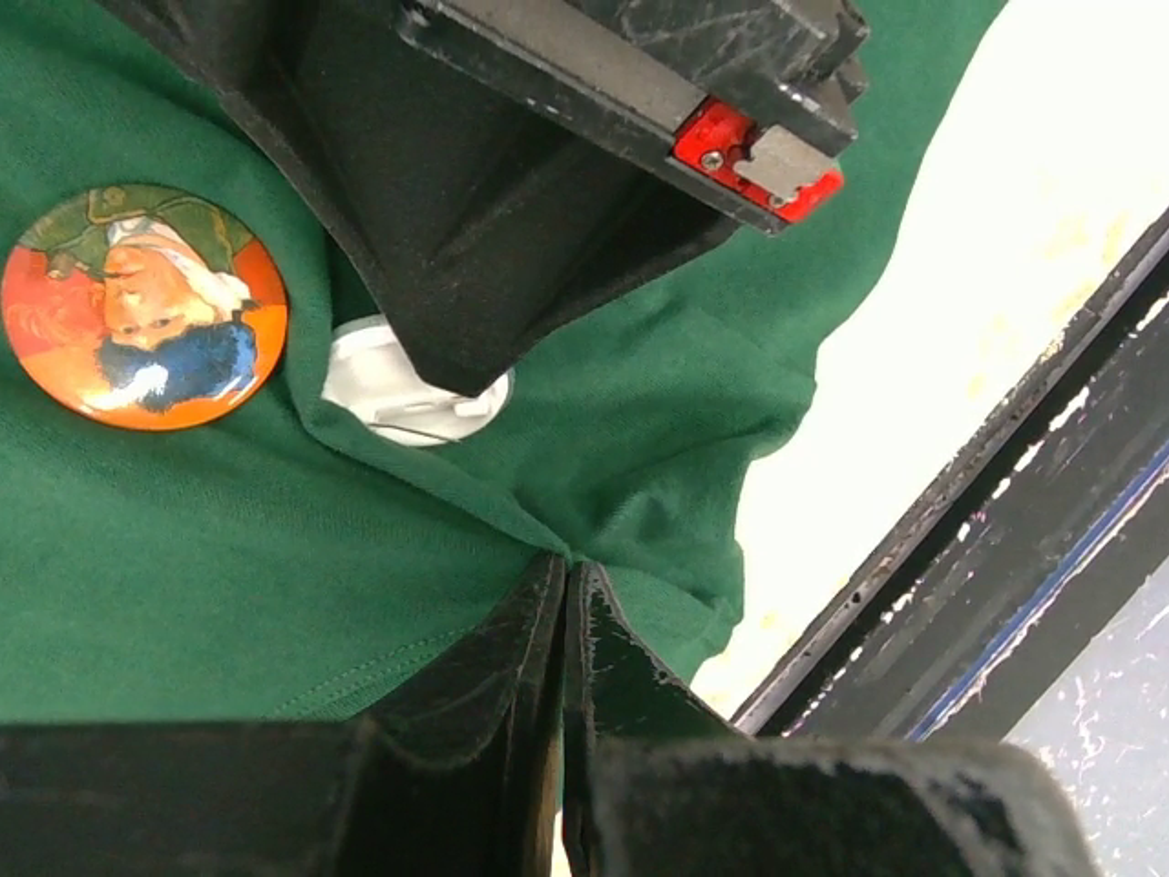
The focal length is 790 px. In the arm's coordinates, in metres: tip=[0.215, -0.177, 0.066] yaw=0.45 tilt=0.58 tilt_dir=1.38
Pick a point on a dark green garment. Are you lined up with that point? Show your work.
Dark green garment: at (84, 570)
Going straight down, the gripper lands at: (503, 470)
Error right in the image ≈ -0.086 m
Error up in the image ≈ -0.002 m
Image right, in the arm's axes = (cos(yaw), sin(yaw)) = (cos(0.45), sin(0.45)) = (0.900, 0.435)
Image up, in the arm's axes = (-sin(yaw), cos(yaw)) = (-0.435, 0.900)
Move = error right * image right + error up * image up = -0.086 * (0.900, 0.435) + (-0.002) * (-0.435, 0.900) = (-0.077, -0.039) m
Target = tip + move = (0.215, -0.177) + (-0.077, -0.039) = (0.138, -0.216) m
Length of the move = sqrt((-0.077)^2 + (-0.039)^2) = 0.086 m
Lined up (within 0.02 m)? 0.086 >= 0.02, so no
